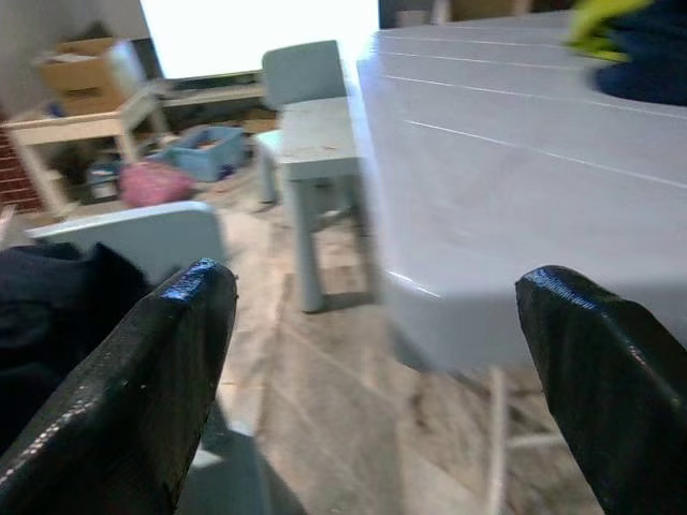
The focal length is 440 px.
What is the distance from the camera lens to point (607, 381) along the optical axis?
7.1cm

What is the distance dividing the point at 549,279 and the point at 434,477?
2.791ft

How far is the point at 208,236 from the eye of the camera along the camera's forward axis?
0.457 metres

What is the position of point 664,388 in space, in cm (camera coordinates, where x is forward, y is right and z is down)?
(6.1, 4.5, 1.9)

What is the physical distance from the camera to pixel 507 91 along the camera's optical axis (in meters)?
0.388

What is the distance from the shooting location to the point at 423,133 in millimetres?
308

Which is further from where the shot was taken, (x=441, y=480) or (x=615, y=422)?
(x=441, y=480)

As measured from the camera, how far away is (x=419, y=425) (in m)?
0.893

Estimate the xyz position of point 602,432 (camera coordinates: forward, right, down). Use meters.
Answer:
(0.073, 0.043, 0.030)

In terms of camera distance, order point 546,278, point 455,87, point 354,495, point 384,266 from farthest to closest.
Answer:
point 354,495 → point 455,87 → point 384,266 → point 546,278

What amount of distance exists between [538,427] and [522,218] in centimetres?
82.4

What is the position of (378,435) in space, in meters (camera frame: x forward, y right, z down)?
(0.884, 0.067, 0.368)

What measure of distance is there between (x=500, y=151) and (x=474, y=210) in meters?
0.084

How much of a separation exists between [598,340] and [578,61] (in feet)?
1.618

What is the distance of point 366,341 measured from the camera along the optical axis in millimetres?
1079

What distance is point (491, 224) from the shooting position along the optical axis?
0.623ft

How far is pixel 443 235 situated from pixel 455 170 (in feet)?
0.246

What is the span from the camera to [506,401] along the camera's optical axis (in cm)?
71.6

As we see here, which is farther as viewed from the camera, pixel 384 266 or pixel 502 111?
pixel 502 111

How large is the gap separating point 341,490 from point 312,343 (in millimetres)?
362

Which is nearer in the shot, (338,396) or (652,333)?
(652,333)

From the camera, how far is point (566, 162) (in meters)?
0.249

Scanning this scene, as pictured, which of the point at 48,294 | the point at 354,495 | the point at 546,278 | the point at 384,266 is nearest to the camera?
the point at 546,278
